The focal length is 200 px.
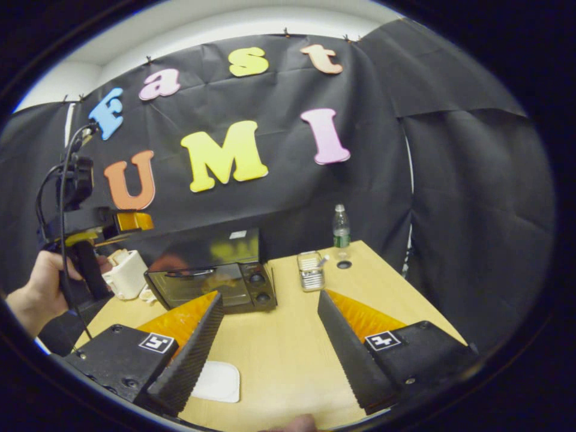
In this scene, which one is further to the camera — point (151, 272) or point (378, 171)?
point (378, 171)

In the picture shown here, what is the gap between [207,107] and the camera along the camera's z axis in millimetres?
706

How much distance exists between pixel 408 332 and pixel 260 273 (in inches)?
16.39

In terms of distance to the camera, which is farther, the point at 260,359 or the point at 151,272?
the point at 151,272

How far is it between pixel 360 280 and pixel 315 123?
76.2 cm

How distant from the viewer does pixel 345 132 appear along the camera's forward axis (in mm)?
824

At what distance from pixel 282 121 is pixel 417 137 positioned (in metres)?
0.684

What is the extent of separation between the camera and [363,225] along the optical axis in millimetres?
941

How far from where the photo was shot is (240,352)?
0.344 m

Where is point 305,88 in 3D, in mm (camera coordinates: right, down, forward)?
(107, -707, 750)

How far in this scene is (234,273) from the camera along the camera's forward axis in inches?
17.64

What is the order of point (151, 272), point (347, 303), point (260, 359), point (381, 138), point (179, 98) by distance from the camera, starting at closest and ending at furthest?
point (347, 303) < point (260, 359) < point (151, 272) < point (179, 98) < point (381, 138)

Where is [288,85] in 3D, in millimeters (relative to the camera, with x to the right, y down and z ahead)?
(26, -720, 738)

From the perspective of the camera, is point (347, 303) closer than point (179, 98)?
Yes

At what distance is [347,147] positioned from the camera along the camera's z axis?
84.7cm

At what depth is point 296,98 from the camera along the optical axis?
758 millimetres

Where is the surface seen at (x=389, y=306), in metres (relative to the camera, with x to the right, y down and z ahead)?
(0.279, 0.267, 0.411)

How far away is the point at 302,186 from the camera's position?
85.7cm

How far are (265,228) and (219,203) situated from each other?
0.245m

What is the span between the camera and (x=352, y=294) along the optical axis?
0.499 meters

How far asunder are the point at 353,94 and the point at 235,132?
2.129 feet

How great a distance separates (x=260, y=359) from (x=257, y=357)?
10mm

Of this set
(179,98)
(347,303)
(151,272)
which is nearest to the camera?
(347,303)
